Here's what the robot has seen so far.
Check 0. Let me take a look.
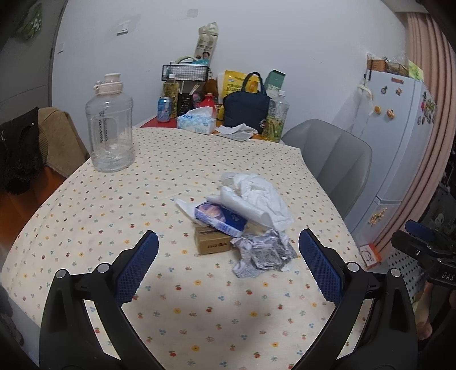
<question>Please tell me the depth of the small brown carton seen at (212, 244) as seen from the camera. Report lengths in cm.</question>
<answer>22.4 cm</answer>
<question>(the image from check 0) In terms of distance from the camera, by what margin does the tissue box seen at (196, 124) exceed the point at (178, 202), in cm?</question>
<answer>33.8 cm</answer>
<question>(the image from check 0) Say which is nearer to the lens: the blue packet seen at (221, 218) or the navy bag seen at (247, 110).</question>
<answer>The blue packet</answer>
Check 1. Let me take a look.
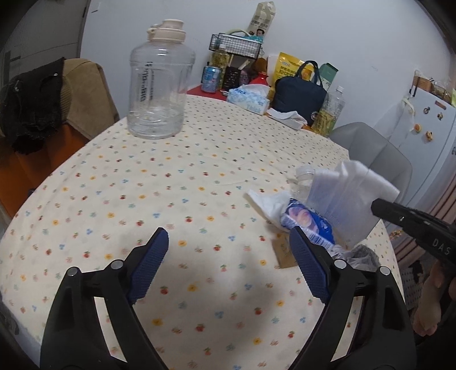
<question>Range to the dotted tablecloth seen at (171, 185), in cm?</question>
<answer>22.7 cm</answer>
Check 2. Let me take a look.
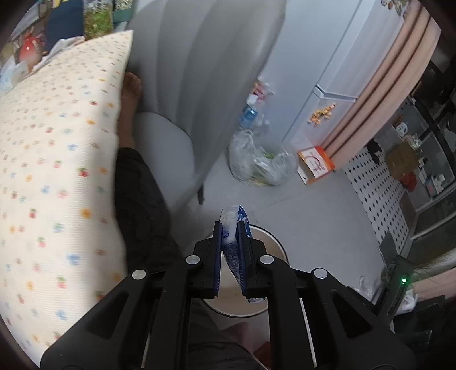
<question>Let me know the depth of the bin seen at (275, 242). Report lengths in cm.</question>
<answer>42.5 cm</answer>
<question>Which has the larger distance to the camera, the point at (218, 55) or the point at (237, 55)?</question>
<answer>The point at (218, 55)</answer>
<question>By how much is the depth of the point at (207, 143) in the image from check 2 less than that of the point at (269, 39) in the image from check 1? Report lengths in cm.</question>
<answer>33.5 cm</answer>
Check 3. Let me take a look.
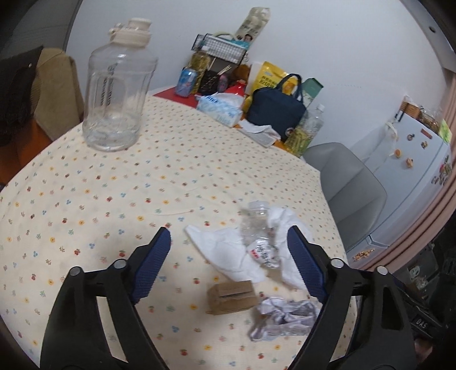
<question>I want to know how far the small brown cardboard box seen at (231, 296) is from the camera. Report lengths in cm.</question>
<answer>14.9 cm</answer>
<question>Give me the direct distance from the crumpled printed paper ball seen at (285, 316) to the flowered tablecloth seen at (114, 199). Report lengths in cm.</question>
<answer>24.9 cm</answer>
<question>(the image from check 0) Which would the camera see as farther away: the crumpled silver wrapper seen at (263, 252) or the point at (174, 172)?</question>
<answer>The point at (174, 172)</answer>
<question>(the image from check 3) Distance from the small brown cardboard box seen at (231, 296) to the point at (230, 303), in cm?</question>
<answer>0.7 cm</answer>
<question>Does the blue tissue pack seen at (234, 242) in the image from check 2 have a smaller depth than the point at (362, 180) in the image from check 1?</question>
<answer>Yes</answer>
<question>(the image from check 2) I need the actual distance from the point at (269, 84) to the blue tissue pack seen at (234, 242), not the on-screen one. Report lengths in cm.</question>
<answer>101.2 cm</answer>
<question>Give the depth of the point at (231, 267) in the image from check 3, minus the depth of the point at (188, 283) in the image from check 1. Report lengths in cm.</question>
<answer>6.8 cm</answer>
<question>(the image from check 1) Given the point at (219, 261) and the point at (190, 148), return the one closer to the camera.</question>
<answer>The point at (219, 261)</answer>
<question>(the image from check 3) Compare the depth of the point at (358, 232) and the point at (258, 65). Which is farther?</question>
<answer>The point at (258, 65)</answer>
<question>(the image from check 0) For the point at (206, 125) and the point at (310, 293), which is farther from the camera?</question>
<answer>The point at (206, 125)</answer>
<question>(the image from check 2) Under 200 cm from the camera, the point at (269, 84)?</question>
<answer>Yes</answer>
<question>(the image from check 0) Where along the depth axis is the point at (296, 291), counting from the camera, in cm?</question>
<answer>19.5 cm</answer>
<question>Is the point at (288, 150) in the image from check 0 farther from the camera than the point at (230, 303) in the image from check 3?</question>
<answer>Yes</answer>
